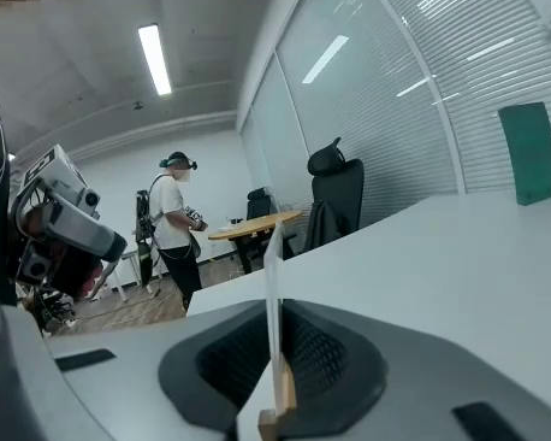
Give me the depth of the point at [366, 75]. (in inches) Close to 30.8 in.
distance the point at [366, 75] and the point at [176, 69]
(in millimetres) It comes to 3492 mm.
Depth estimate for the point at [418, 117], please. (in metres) Somewhere near 0.631 m.
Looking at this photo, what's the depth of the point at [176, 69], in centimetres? Close to 248.6 cm.
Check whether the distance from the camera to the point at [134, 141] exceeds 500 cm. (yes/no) No
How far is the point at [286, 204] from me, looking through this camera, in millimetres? It's roughly 2455 mm from the lens.
